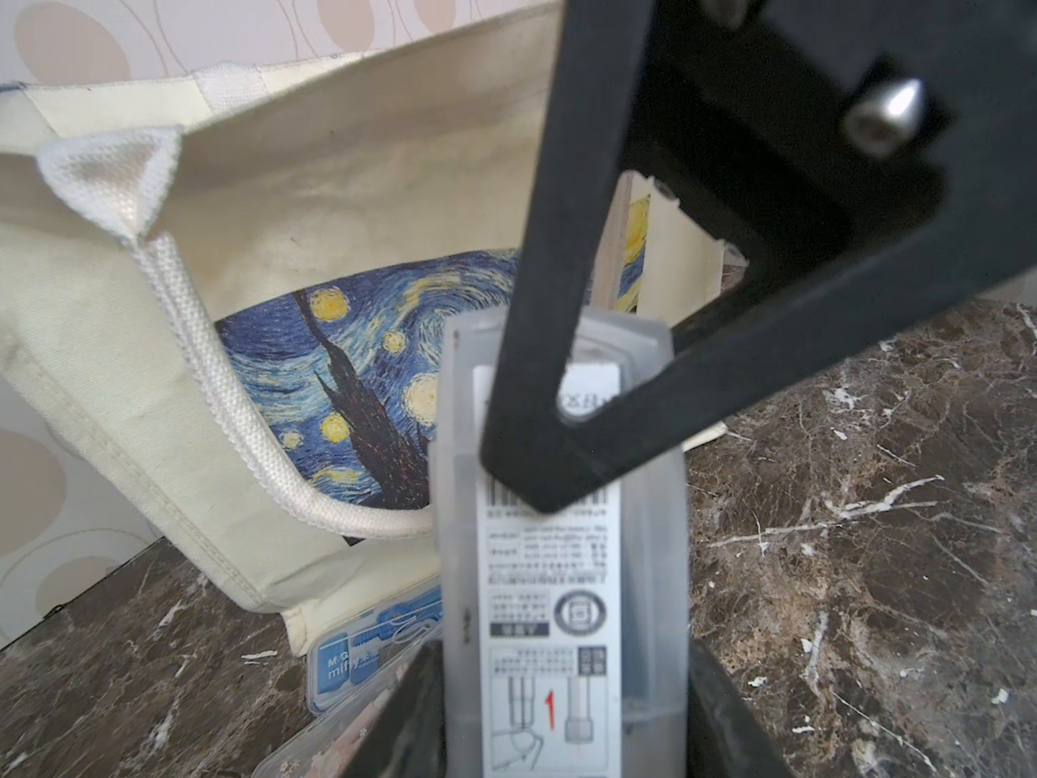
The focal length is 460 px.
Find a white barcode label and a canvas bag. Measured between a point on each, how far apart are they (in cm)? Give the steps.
White barcode label: at (549, 558), depth ≈ 7.2 cm
Canvas bag: at (111, 208), depth ≈ 13.1 cm
Gap across the image ≈ 14.8 cm
Depth gap = 13.1 - 7.2 = 5.9 cm
Straight-line distance = √(gap across the image² + depth gap²) = √(14.8² + 5.9²) = 15.9 cm
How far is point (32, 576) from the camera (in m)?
0.382
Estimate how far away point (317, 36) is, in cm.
43.6
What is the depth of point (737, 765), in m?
0.063
